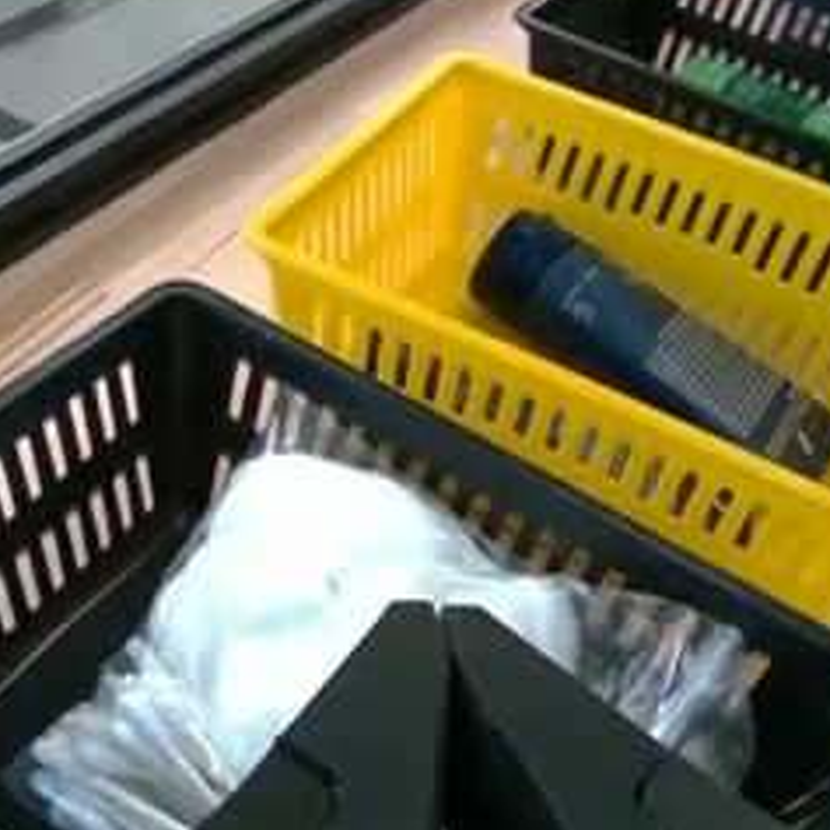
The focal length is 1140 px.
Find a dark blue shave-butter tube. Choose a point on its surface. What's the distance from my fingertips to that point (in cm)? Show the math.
Where the fingertips would meet: pixel (434, 676), depth ≈ 11.0 cm
Dark blue shave-butter tube: pixel (607, 327), depth ≈ 28.9 cm
Ahead = object depth - fingertip depth = 28.9 - 11.0 = 17.9 cm
Right of the fingertips ≈ 6.1 cm
Down from the fingertips ≈ -5.8 cm
Total distance = √(ahead² + right² + down²) = √(17.9² + 6.1² + (-5.8)²) = 19.8 cm
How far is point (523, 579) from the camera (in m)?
0.199
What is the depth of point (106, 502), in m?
0.233
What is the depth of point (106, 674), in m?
0.205
